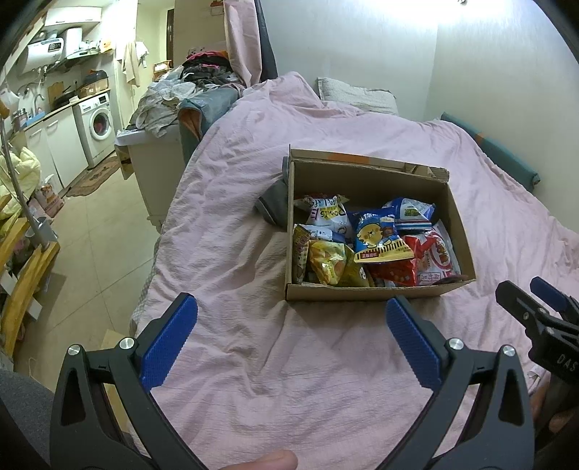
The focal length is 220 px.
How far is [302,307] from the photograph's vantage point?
0.29 metres

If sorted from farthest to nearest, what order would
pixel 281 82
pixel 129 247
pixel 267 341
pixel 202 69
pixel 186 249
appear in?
1. pixel 129 247
2. pixel 281 82
3. pixel 202 69
4. pixel 186 249
5. pixel 267 341

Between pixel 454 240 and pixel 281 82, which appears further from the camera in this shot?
pixel 281 82

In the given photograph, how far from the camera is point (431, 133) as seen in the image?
0.97m

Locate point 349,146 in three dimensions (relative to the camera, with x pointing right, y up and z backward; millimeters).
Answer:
(213, 308, -746)

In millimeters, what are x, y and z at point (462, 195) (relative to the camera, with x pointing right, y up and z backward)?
(542, 117, -544)

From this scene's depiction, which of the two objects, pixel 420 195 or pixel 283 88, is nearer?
pixel 420 195

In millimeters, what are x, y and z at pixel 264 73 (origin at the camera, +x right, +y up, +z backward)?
(-147, 886, -1015)

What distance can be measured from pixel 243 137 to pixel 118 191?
1460 mm

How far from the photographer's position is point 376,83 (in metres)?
1.36

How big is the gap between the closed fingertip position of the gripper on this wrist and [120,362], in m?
0.10

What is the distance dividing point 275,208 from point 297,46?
1.49 metres

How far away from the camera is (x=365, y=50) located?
117.9 cm

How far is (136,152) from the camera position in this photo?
69.3 cm

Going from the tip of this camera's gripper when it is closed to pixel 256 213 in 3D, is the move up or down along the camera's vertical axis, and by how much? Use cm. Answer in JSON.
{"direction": "up", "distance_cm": 7.1}

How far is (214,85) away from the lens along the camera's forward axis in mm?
730

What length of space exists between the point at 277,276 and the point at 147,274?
0.86m

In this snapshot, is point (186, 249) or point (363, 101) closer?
point (186, 249)

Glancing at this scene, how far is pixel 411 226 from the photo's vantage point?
11.42 inches

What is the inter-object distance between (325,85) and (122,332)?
1.88 meters

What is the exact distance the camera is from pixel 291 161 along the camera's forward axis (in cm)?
31.0

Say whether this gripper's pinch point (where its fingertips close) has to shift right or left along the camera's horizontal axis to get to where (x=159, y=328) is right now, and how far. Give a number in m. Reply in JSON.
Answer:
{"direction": "left", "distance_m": 0.053}

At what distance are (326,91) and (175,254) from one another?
150.5cm

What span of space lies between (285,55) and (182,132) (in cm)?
127.6

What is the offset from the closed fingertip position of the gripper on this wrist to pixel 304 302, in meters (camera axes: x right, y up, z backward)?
(0.019, -0.061, -0.168)

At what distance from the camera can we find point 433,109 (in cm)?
135.4

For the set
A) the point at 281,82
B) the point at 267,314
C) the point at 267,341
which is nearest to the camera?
the point at 267,341
